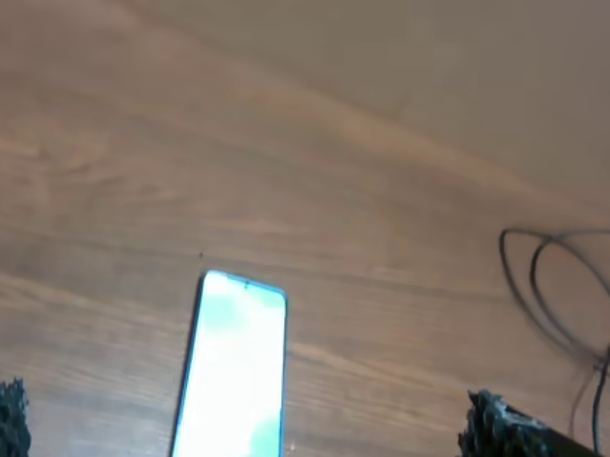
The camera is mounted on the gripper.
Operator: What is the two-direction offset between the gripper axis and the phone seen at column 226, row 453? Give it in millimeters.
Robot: left: 16 millimetres and down: 182 millimetres
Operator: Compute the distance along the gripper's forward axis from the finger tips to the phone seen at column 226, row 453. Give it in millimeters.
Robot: approx. 148 millimetres
